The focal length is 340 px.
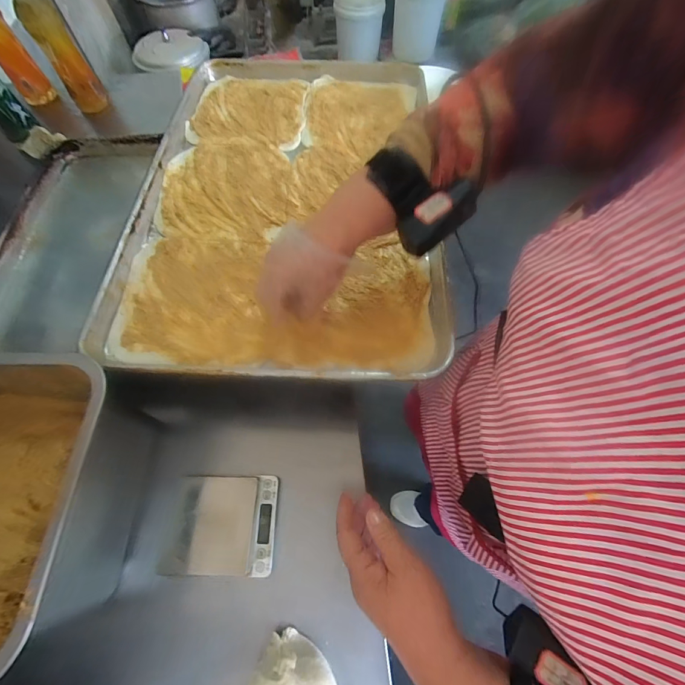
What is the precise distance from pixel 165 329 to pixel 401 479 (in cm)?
100.8

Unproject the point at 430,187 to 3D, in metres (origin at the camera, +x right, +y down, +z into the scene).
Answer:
(0.076, -0.134, 0.293)

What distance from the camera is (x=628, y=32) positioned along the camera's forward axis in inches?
7.41

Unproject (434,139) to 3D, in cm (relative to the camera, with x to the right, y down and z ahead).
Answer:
(7.5, -16.6, 27.6)

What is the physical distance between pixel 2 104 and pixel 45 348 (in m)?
0.585

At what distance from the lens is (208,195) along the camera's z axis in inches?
19.37

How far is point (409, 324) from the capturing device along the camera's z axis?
395 mm

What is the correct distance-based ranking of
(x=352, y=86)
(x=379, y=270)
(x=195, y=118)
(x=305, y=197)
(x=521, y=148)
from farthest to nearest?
(x=352, y=86) > (x=195, y=118) > (x=305, y=197) > (x=379, y=270) > (x=521, y=148)

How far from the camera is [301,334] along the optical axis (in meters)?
0.349

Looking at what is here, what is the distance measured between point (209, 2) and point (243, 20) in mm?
648

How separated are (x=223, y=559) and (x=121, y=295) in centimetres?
32.9

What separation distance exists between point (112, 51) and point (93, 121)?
945 mm

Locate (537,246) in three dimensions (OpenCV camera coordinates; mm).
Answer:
(137, -67, 237)

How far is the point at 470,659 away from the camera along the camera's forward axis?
239 millimetres

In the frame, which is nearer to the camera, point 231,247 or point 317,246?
point 317,246

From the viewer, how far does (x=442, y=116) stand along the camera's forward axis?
276 mm

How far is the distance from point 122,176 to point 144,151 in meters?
0.070

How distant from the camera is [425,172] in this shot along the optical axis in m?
0.288

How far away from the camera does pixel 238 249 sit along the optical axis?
445 millimetres

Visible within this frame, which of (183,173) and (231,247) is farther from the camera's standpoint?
(183,173)

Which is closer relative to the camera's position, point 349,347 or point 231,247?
point 349,347

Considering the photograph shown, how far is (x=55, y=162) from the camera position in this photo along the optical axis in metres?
0.561

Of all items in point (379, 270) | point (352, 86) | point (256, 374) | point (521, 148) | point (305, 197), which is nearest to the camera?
point (521, 148)
